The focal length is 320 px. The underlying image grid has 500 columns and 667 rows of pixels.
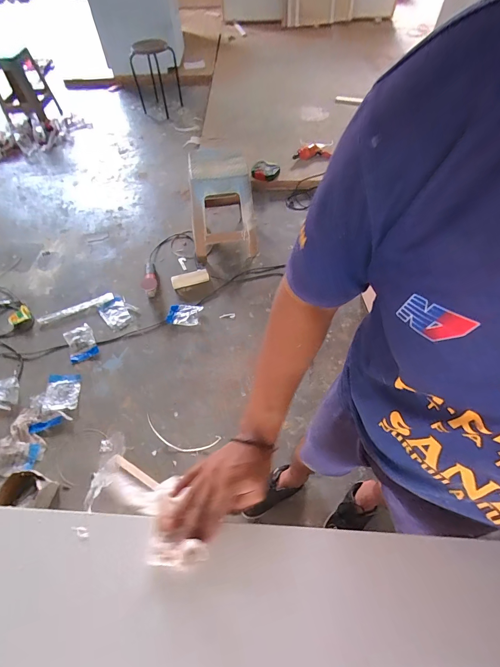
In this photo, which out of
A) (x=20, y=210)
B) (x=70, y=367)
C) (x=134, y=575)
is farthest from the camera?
(x=20, y=210)

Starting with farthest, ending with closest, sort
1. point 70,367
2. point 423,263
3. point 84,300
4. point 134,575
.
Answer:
1. point 84,300
2. point 70,367
3. point 134,575
4. point 423,263

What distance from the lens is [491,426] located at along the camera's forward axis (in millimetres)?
245

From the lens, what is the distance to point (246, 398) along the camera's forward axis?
4.417 feet

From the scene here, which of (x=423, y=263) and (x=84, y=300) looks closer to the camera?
(x=423, y=263)

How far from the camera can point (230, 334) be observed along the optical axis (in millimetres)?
1584

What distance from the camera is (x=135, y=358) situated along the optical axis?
1.518m

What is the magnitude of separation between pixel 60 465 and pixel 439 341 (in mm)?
1452

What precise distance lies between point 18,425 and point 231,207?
5.165 feet

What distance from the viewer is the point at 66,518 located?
396 millimetres

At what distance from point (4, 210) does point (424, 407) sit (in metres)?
2.807

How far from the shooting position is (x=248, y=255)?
190.0cm

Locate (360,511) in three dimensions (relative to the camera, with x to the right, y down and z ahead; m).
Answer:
(0.375, 0.603, 1.088)

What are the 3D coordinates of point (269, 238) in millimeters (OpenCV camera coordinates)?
(115, -569, 1971)

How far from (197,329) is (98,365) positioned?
489mm

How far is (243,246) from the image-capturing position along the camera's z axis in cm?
187.3

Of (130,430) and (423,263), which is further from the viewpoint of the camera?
(130,430)

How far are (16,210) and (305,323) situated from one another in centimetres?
256.5

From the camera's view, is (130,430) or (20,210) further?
(20,210)

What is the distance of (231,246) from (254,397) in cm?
152.8

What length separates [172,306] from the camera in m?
1.675

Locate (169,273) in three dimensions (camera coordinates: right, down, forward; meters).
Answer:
(-0.442, -0.326, 1.788)

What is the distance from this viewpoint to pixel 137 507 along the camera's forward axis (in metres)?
0.432
